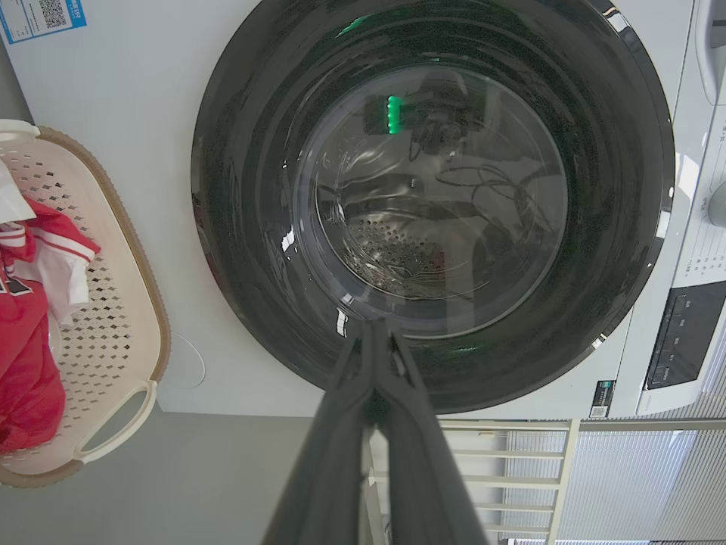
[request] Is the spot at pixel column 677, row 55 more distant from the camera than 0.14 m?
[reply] Yes
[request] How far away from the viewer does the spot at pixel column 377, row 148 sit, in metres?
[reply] About 0.372 m
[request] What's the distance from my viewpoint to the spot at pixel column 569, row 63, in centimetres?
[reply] About 27.7 cm
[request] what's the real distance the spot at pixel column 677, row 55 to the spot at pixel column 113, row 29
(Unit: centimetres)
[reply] About 51.1 cm
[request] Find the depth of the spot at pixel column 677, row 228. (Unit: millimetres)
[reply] About 342 mm
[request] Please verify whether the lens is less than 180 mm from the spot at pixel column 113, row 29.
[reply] No
